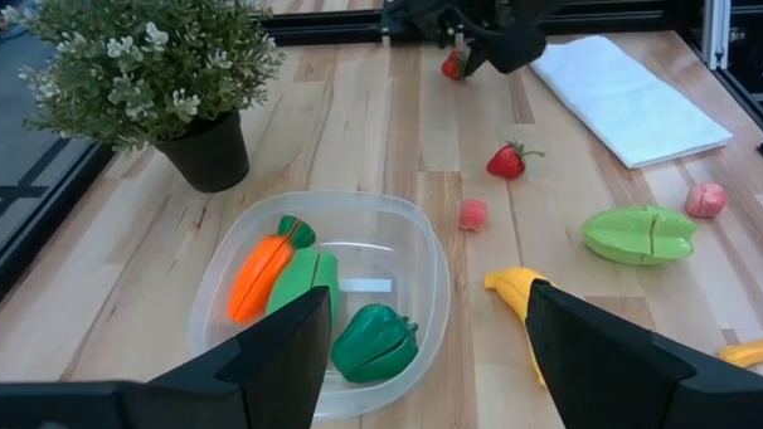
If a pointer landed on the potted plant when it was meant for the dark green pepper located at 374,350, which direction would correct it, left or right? right
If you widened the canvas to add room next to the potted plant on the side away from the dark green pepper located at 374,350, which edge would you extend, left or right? left
